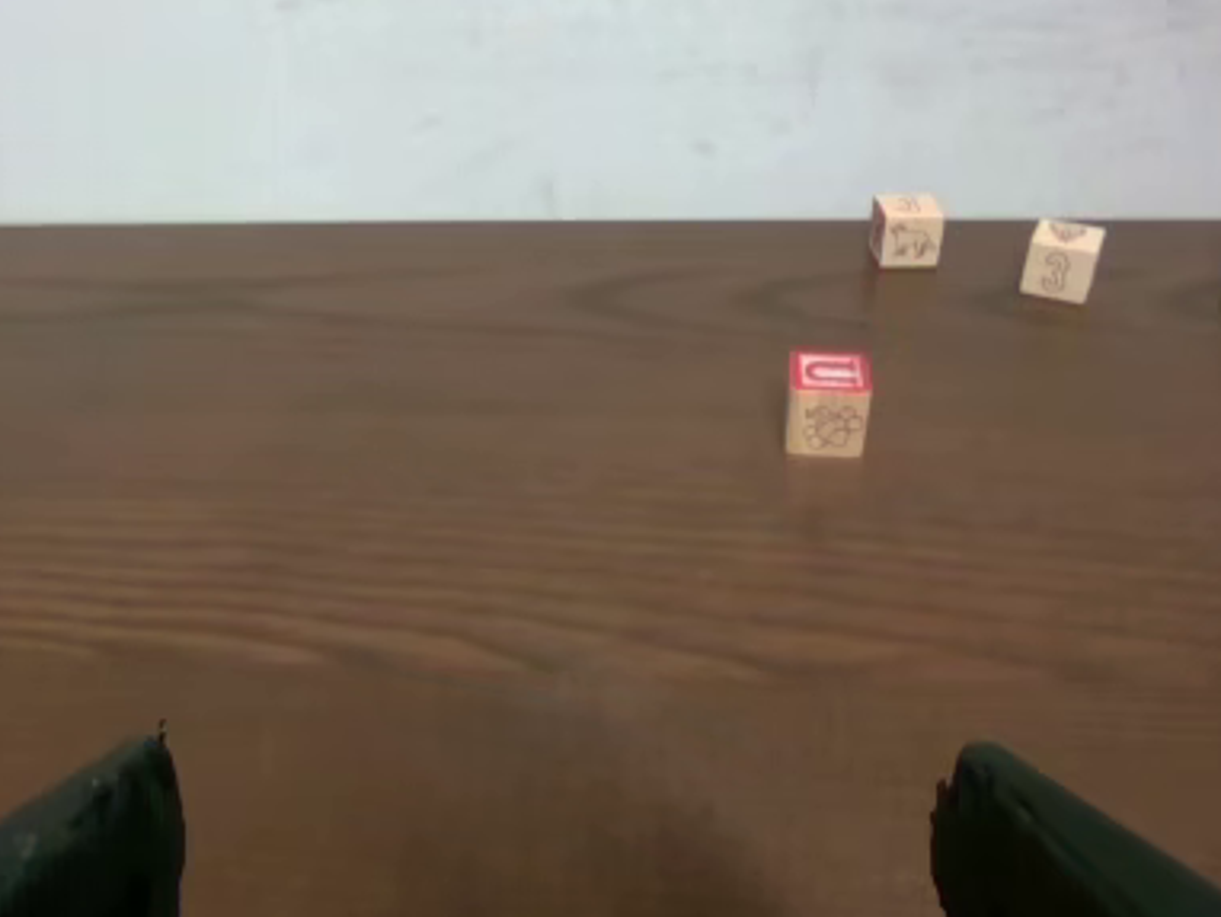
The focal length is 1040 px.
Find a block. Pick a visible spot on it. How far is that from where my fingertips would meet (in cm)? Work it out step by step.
Where the fingertips would meet: pixel (550, 797), depth ≈ 9.5 cm
Block: pixel (826, 375), depth ≈ 39.6 cm
Ahead = object depth − fingertip depth = 39.6 − 9.5 = 30.1 cm
Right of the fingertips ≈ 10.2 cm
Down from the fingertips ≈ -5.5 cm
Straight-line distance = √(ahead² + right² + down²) = √(30.1² + 10.2² + (-5.5)²) = 32.3 cm
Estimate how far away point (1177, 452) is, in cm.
40.1
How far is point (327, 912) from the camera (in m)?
0.256
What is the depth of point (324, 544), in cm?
37.4
